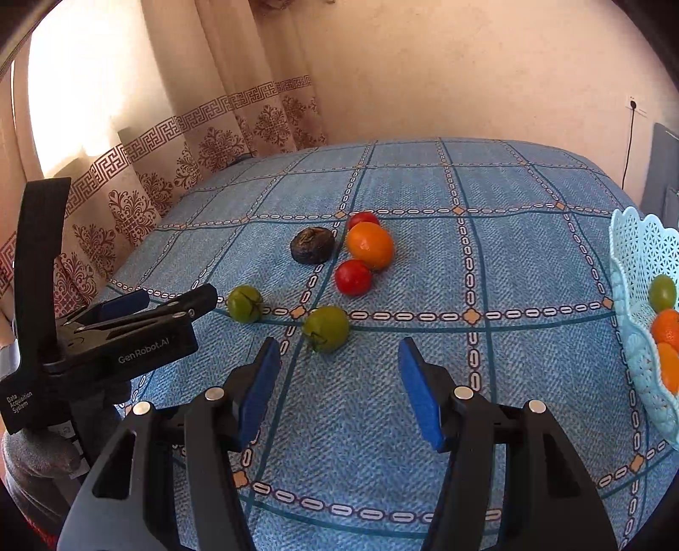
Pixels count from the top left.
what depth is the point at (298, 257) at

That's 22.7 cm.

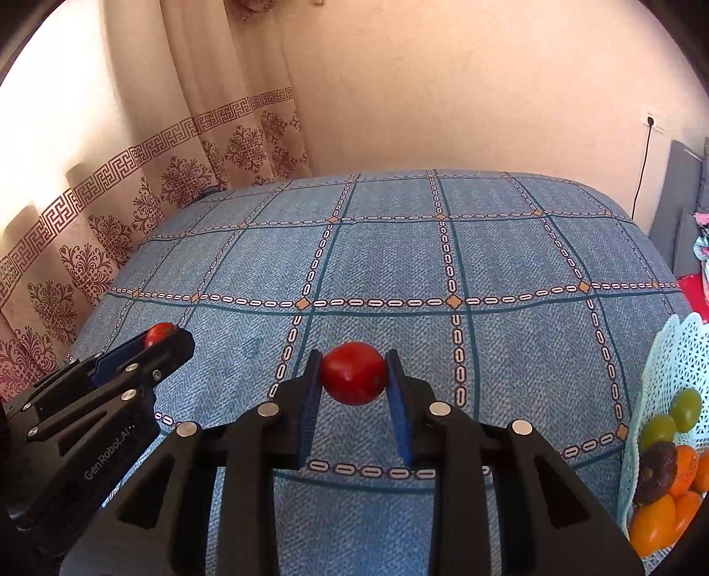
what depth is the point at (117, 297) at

That's 28.1 cm.

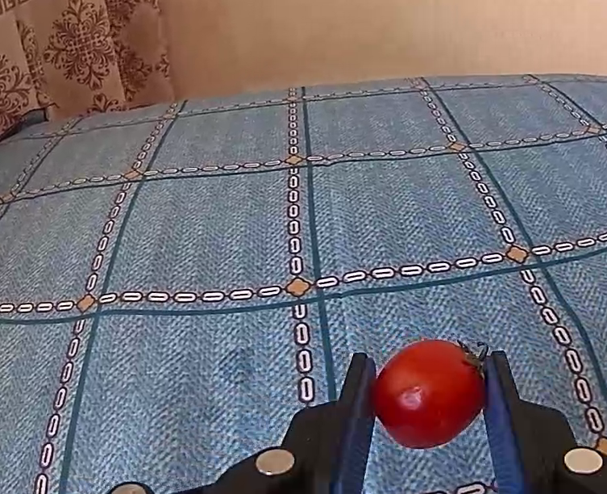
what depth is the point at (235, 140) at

That's 40.9 cm.

